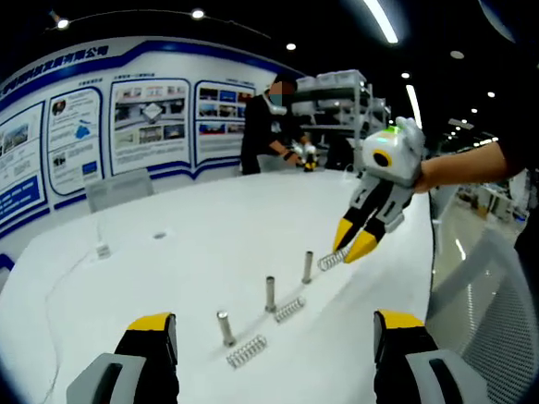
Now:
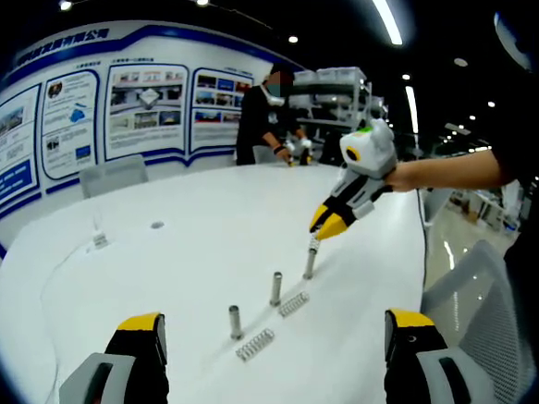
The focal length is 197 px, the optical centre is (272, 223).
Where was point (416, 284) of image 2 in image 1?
[423, 284]
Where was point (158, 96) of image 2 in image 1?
[161, 110]
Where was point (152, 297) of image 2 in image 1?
[151, 301]
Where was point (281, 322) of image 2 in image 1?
[276, 328]
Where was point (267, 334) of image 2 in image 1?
[260, 340]
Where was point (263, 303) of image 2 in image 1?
[258, 309]
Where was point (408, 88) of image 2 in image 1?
[408, 86]
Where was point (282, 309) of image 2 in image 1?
[277, 314]
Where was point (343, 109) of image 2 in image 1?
[345, 113]
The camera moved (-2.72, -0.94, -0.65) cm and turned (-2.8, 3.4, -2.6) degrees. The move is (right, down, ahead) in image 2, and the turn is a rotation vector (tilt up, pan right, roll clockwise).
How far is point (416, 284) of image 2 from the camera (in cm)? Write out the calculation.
In image 1: (423, 284)
Lens distortion: too large to triangulate
Estimated depth: about 31.3 cm
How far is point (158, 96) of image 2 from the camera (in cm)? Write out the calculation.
In image 1: (161, 110)
Lens distortion: too large to triangulate
Estimated depth: about 150.9 cm
